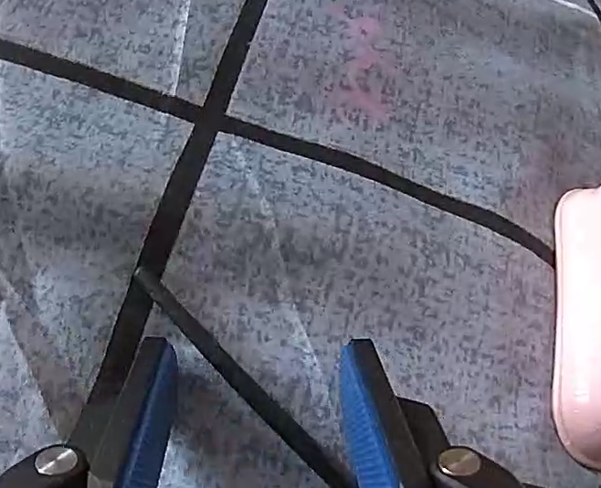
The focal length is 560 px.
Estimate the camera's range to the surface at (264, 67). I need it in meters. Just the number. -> 0.165
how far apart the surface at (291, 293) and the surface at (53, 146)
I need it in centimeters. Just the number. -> 7.2
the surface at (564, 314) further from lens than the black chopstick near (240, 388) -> yep
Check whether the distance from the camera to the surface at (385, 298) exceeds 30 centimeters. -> nope
